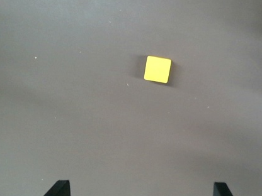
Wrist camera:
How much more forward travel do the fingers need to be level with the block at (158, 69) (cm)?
35.3 cm forward.

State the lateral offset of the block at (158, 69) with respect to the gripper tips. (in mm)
About 12 mm to the right.

